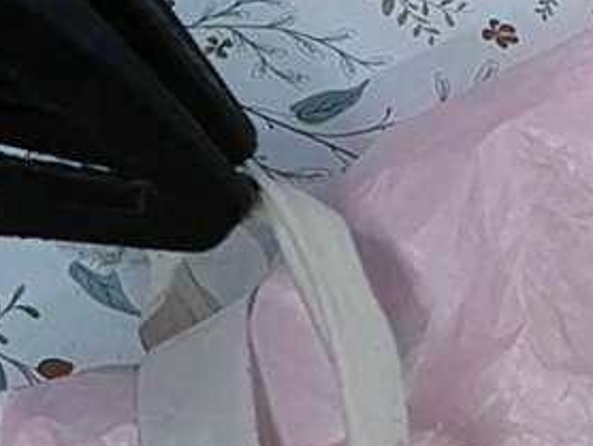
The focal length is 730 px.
What is the Euclidean distance between the surface at <380, 370> and the surface at <555, 417>?
A: 0.046 m B: 0.073 m
A
What is the Euclidean distance between the surface at <574, 348> and the surface at <468, 378>?
0.023 m
What is the Euclidean distance between the surface at <171, 75> and the surface at <7, 423>?
A: 0.087 m B: 0.044 m
A
Compute the depth of the surface at <468, 378> in camera coordinates.
A: 0.023 m B: 0.078 m C: 0.143 m D: 0.043 m
C
depth of the surface at <45, 137>
A: 0.113 m B: 0.186 m
A
What is the distance between the camera and the surface at <555, 417>?
A: 0.252 m B: 0.138 m
B
Distance of the surface at <380, 370> from the lens?
A: 0.117 m B: 0.058 m C: 0.029 m D: 0.015 m
A
